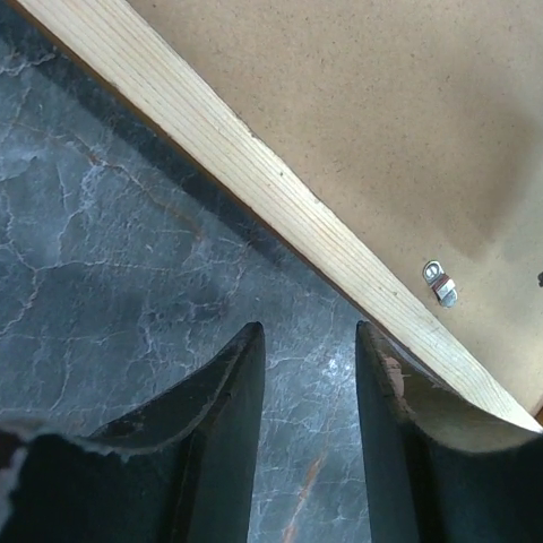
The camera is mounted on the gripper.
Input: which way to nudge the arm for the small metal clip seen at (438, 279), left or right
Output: Aligning the TCP with the small metal clip seen at (438, 279) requires a shift to the right.
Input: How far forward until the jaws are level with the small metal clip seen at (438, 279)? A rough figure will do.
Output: In the gripper's forward direction, the gap from the tips to the small metal clip seen at (438, 279) measures 32 mm.
